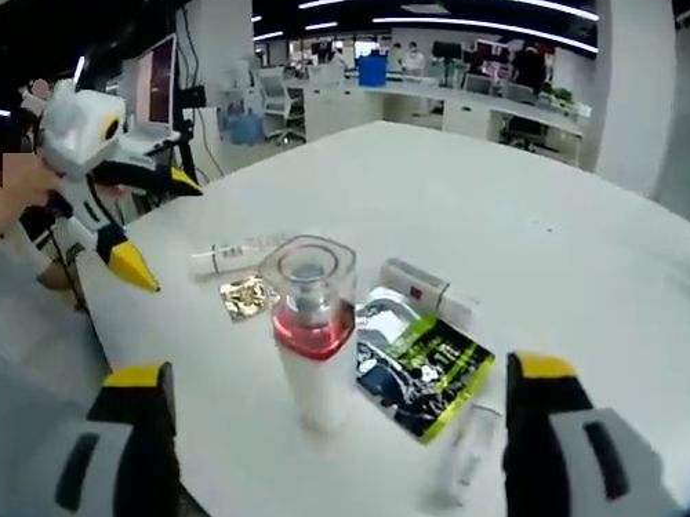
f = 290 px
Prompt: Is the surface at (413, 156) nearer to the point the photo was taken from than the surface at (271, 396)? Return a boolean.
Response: false

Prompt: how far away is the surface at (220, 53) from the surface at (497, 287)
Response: Best guess: 477.8cm.

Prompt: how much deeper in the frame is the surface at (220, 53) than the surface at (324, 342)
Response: by 314.2cm

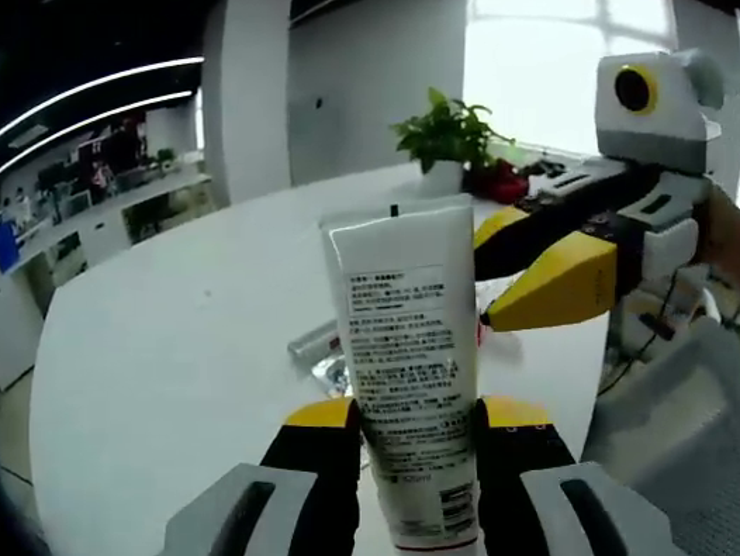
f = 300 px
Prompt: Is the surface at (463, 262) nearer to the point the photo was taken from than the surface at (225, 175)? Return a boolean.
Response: true

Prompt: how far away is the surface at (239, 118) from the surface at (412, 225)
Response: Best guess: 275.1cm.

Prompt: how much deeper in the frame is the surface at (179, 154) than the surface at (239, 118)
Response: by 183.6cm

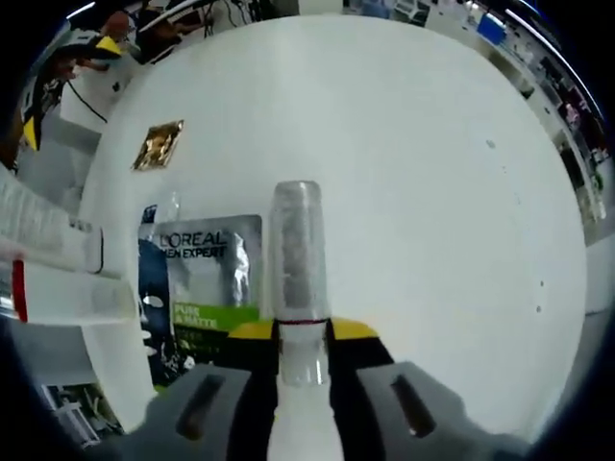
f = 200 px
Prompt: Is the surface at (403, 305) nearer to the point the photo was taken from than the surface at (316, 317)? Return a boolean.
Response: false

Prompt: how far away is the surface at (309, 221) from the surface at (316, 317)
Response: Best guess: 5.3cm.

